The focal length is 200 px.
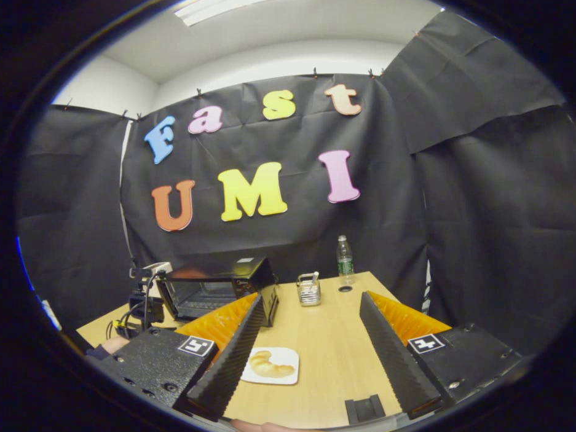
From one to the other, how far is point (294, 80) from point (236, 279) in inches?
54.88

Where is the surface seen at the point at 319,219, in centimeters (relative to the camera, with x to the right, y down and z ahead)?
(15.3, 1.7, 95.5)

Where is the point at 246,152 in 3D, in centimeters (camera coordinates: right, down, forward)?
(-23.9, -40.7, 104.8)

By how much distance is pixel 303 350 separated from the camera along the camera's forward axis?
1.172 ft

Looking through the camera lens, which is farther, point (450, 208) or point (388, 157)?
point (388, 157)

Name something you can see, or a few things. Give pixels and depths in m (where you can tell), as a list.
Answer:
- oven (218, 289): 0.675 m
- water bottle (345, 259)
- small metal holder (308, 289): 0.624 m
- croissant (269, 364): 0.300 m

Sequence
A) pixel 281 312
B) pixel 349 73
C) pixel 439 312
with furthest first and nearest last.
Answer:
pixel 349 73
pixel 439 312
pixel 281 312

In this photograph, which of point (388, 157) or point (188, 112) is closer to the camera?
point (388, 157)

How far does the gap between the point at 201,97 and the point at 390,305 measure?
1.62 meters

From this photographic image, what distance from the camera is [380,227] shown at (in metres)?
0.91

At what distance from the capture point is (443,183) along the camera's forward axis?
68.4 cm

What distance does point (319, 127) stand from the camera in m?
1.01

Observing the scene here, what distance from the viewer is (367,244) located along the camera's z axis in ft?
3.01

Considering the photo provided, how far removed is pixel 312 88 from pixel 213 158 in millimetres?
827

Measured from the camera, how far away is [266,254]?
3.225 feet

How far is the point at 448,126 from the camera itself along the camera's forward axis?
55.8 centimetres

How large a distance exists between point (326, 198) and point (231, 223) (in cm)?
51.3

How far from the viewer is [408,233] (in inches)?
34.19
